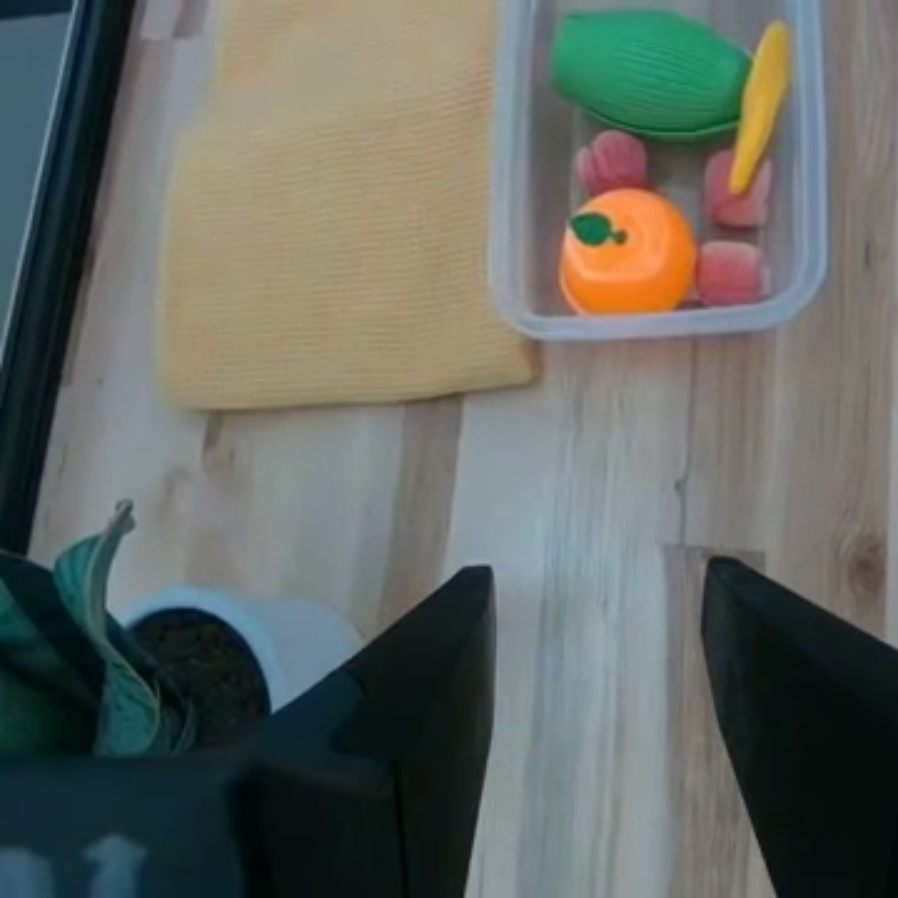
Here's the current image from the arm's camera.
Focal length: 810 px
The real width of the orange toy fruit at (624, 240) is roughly 2.0 inches.
